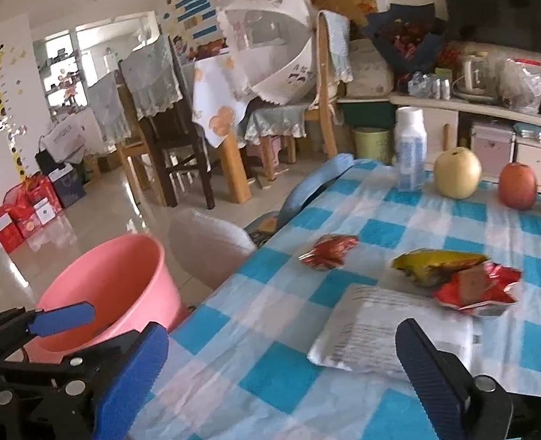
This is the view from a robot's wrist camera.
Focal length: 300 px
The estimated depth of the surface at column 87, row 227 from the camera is 1.91 m.
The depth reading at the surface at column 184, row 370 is 0.24 m.
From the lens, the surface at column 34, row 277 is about 1.48 m away.
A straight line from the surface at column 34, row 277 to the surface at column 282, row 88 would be 1.92 m long.
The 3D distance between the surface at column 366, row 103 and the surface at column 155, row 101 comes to 1.05 m.
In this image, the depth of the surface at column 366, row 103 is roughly 1.41 m.
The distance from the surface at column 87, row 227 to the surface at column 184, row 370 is 2.11 m.
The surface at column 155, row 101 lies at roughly 1.25 m from the camera.
